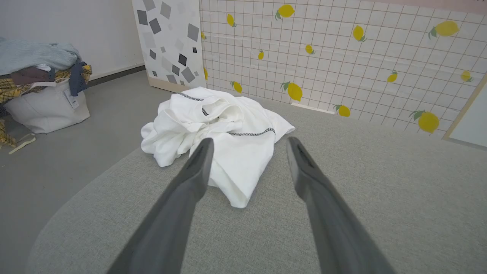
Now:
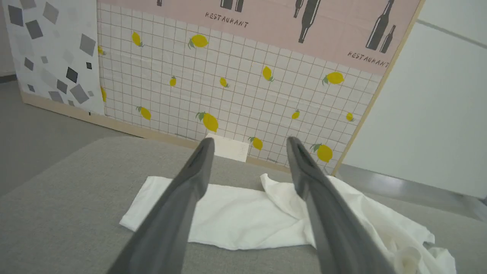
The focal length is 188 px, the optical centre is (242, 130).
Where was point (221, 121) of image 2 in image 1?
[305, 90]
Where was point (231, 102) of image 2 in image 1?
[316, 69]
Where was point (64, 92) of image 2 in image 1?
[177, 74]
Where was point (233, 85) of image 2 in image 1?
[319, 51]
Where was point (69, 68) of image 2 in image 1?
[180, 54]
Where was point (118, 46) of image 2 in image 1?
[216, 29]
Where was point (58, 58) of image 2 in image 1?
[172, 46]
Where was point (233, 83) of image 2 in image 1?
[319, 48]
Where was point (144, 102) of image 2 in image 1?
[236, 77]
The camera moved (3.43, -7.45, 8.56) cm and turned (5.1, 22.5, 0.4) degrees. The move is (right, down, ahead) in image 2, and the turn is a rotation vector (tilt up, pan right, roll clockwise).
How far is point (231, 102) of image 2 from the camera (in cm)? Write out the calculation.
In image 1: (316, 69)
Lens distortion: small
Without the rotation = (316, 69) rotated by (-5.1, -22.5, -0.4) degrees = (238, 90)
Shift in y = 90 - 102 = -12 px
Pixels from centre = 90 - 130 = -40 px
Depth = (focal length × move down - pixels from centre × move ahead) / shift = (188 × (-7.45) - (-40) × 8.56) / (-12) = (-1400.6 - (-342.4)) / (-12) = -1058.2 / (-12) = 88.2 cm
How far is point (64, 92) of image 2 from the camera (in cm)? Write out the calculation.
In image 1: (177, 74)
Lens distortion: too large to triangulate
Depth by eye ≈ 96.3 cm
